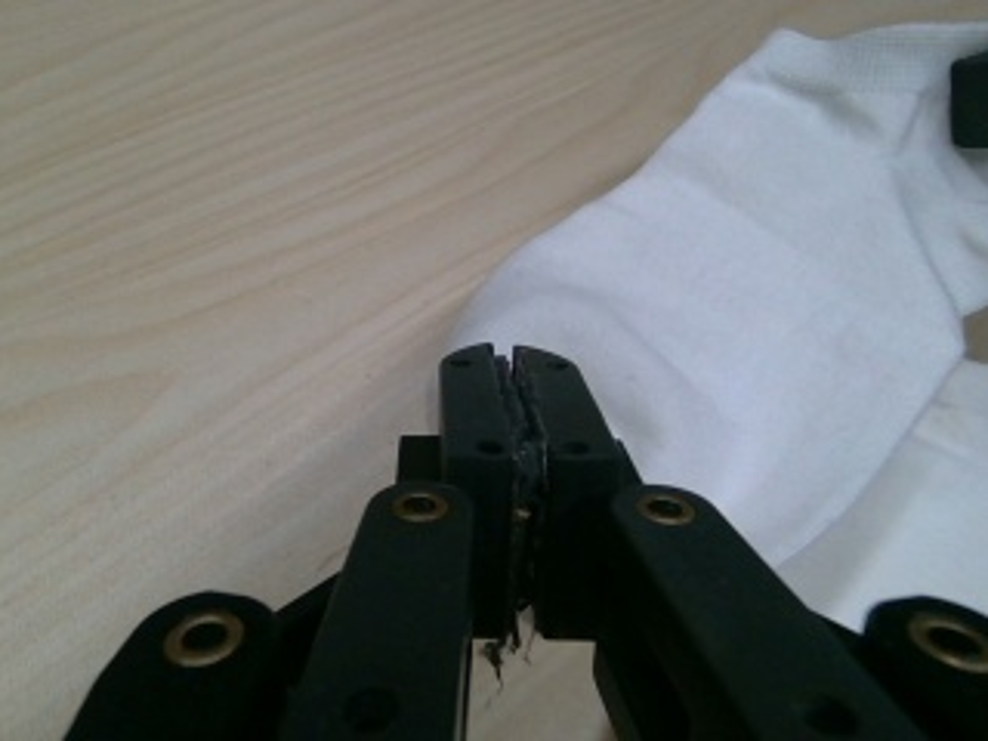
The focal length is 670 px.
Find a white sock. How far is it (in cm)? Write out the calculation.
Position in the image: (748, 291)
Edge pixels: (677, 134), (959, 333)
Size in the image = sqrt((959 - 677)^2 + (333 - 134)^2) = 345 px
True size ≈ 7.7 cm
Depth = focal length * true size / size in the image = 670 * 7.7 / 345 = 15.0 cm
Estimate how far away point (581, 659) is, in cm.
13.6
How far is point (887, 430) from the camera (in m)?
0.13
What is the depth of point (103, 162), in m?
0.19
